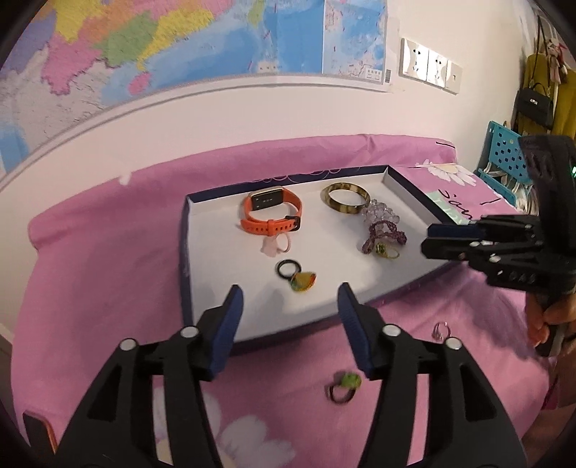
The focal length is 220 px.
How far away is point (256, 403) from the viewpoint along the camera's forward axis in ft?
0.387

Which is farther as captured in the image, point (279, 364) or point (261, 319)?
point (261, 319)

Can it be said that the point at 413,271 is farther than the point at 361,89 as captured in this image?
No

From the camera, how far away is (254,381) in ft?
0.429

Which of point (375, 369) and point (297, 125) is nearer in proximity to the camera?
point (375, 369)

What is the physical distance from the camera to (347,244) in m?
0.232

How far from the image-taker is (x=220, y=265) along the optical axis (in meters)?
0.206

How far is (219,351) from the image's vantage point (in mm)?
73

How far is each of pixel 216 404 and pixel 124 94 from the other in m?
0.374

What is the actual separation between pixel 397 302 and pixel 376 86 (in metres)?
0.379

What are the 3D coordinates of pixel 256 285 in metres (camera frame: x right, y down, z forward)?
(-0.029, 0.047, 0.192)

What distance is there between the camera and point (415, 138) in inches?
17.00

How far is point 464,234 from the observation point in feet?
0.471

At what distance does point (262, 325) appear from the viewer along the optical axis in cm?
16.4

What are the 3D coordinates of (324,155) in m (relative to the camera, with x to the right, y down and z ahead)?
(0.061, -0.134, 0.367)

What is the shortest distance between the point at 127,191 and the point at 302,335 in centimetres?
31.5

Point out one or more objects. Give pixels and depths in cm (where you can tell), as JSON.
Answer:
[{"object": "orange silicone-strapped smartwatch", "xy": [272, 211], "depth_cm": 26.9}, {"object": "dark band", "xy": [344, 386]}, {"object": "yellow-orange charm", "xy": [297, 276], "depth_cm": 18.8}, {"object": "mottled olive-brown bangle", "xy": [346, 199]}, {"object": "small pink ring", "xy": [442, 330]}, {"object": "pale pink flower ring", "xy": [275, 247]}]

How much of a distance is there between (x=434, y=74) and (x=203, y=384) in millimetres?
655
